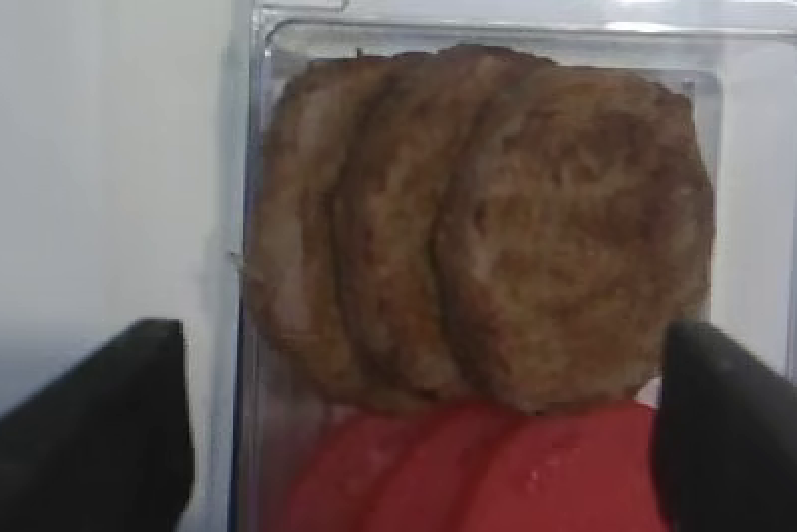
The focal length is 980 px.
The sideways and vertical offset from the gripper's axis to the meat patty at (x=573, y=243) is 1.4 inches to the right and 1.1 inches down.
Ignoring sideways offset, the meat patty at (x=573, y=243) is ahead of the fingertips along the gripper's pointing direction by 4.2 inches.
